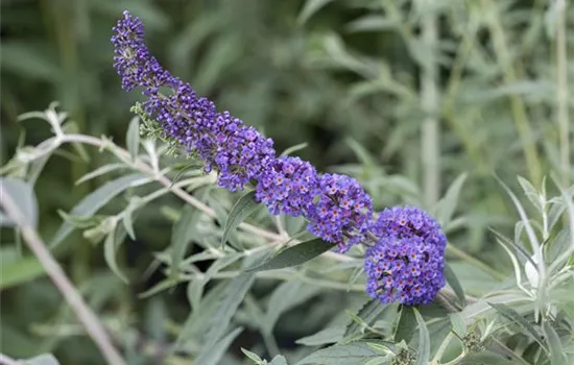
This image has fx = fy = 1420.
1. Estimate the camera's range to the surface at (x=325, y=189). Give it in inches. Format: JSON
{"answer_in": 24.1}
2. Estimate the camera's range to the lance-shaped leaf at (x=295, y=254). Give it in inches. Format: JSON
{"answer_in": 24.7}
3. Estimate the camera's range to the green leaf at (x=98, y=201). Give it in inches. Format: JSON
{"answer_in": 29.1}
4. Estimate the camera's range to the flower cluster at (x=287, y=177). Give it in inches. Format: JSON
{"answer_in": 24.0}
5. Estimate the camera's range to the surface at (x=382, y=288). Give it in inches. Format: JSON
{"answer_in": 24.5}
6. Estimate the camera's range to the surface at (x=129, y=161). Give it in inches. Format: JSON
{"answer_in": 29.2}
